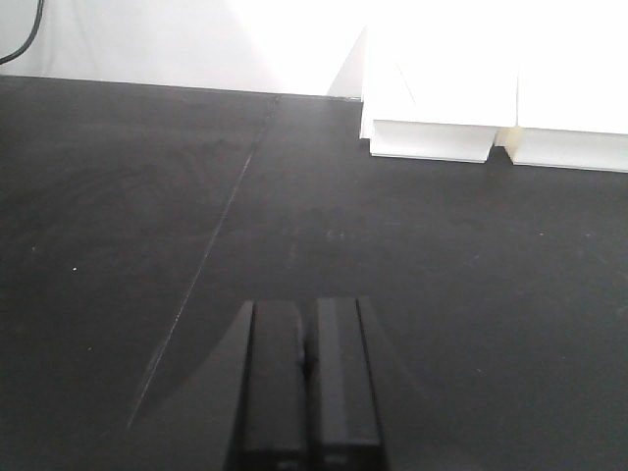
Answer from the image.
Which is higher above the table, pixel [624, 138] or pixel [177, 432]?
Pixel [177, 432] is higher.
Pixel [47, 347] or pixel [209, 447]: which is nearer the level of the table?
Pixel [47, 347] is lower.
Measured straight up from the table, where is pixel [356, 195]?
Its height is 0 mm.
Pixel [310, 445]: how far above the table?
It's 168 mm up.
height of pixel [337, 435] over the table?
It's 172 mm up.
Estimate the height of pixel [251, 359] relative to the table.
Its height is 166 mm.
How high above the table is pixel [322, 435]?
It's 171 mm up.
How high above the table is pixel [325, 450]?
Its height is 171 mm.
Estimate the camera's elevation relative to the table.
The camera is at 238 mm.
